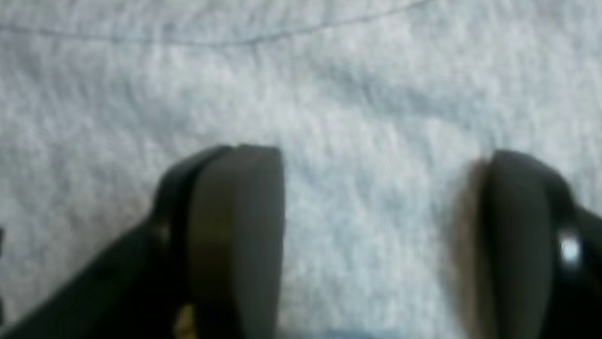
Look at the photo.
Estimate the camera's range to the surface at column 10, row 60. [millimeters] The camera is 138 mm from the surface at column 10, row 60.
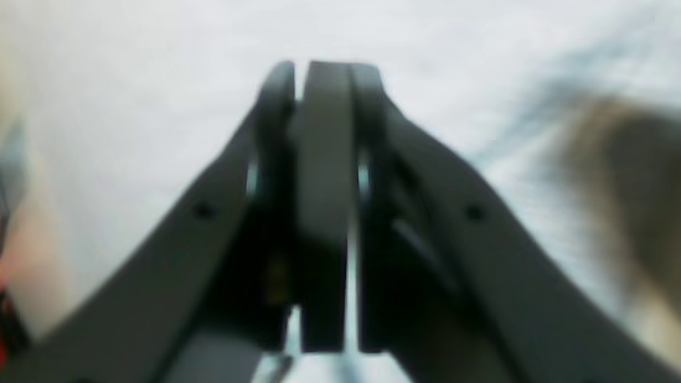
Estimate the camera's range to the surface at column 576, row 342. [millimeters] The camera is 66 mm from the surface at column 576, row 342.
